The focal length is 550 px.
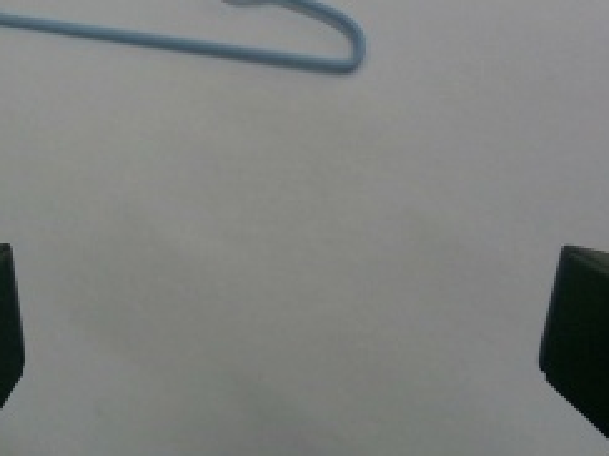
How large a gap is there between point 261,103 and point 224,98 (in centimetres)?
1.6

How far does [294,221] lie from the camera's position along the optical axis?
200mm

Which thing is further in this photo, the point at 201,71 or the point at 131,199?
the point at 201,71

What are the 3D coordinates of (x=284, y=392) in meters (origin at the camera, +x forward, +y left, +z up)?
(0.169, 0.007, -0.051)

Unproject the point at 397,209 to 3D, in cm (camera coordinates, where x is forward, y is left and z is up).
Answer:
(20.7, -3.3, 0.7)

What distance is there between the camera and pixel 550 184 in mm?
218

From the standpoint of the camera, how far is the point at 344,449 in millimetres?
163

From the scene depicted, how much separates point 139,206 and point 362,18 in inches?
5.33

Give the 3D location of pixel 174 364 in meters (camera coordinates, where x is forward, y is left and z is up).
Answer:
(0.170, 0.042, -0.044)

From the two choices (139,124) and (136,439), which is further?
(139,124)

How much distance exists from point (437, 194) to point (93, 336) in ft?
0.438

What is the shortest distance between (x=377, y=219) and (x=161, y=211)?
7.9cm

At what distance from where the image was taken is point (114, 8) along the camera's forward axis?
24.8cm

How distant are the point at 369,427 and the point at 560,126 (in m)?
0.144

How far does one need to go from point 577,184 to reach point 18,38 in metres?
0.242

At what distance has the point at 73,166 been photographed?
0.204 meters

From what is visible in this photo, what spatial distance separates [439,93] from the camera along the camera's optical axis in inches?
9.28

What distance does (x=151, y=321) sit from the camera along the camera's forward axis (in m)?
0.177

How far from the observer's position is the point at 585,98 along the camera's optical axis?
0.791 ft

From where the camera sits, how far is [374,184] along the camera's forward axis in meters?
0.211

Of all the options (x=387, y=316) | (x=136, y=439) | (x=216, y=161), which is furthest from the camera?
(x=216, y=161)

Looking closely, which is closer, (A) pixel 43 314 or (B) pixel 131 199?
(A) pixel 43 314

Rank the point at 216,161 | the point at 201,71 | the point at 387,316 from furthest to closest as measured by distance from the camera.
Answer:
the point at 201,71, the point at 216,161, the point at 387,316
